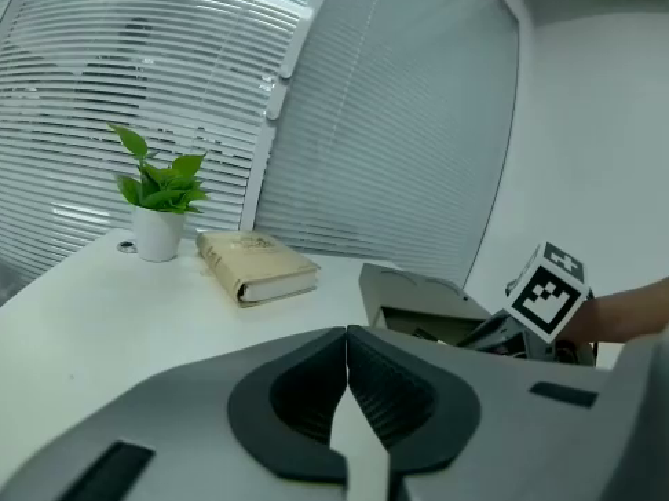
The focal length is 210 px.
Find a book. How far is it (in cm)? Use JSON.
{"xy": [255, 266], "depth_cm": 30.2}
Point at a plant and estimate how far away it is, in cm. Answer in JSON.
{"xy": [170, 190], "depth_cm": 28.3}
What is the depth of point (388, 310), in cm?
30.3
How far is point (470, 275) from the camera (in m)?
1.02
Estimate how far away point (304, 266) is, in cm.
35.9
